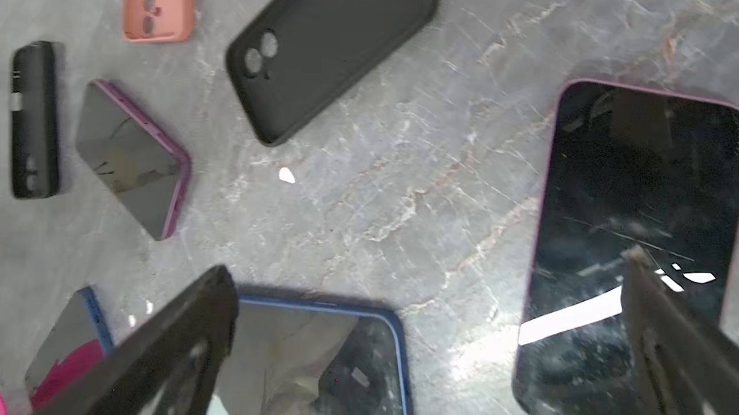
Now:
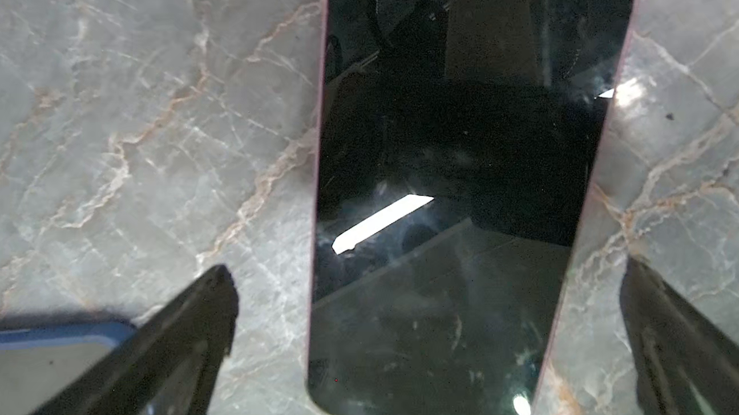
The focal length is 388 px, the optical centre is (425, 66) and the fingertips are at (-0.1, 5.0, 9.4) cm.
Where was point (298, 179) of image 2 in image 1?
[519, 230]
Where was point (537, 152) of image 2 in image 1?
[691, 231]
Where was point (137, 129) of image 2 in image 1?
[425, 185]
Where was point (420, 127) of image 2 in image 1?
[607, 205]
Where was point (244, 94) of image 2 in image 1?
[491, 171]
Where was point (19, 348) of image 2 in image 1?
[322, 312]
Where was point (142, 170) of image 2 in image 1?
[423, 210]
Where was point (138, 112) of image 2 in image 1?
[427, 175]
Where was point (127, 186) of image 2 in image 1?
[412, 219]
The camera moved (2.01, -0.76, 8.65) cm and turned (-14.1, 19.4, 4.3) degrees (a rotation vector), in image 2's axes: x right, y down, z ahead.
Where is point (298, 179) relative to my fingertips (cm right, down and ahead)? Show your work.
Match in image 1: (519, 230)
Lens distortion: small
Without the rotation = (519, 230) rotated by (14.1, -19.4, -4.3) degrees = (391, 121)
Parallax in x = 391 − 298 = 93 px
Pixels from centre = 391 − 425 = -34 px
Depth = (focal length × move right − pixels from centre × move ahead) / parallax = (388 × 2.01 − (-34) × 8.65) / 93 = (779.88 − (-294.1)) / 93 = 1073.98 / 93 = 11.5 cm
Right of the camera ≈ -3.8 cm
Down from the camera ≈ 3.2 cm
From the fingertips = (right, down, depth) − fingertips = (-3.8, 3.2, 11.5) − (-0.1, 5.0, 9.4) = (-3.7, -1.8, 2.1) cm
Between the fingers? no
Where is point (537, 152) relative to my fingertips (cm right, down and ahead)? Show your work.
Match in image 1: (691, 231)
Lens distortion: small, but non-square pixels can throw off triangulation
Estimated depth ≈ 10.3 cm
Right of the camera ≈ 3.0 cm
Down from the camera ≈ 2.1 cm
From the fingertips = (right, down, depth) − fingertips = (3.0, 2.1, 10.3) − (-0.1, 5.0, 9.4) = (3.1, -2.9, 0.9) cm
Between the fingers? no
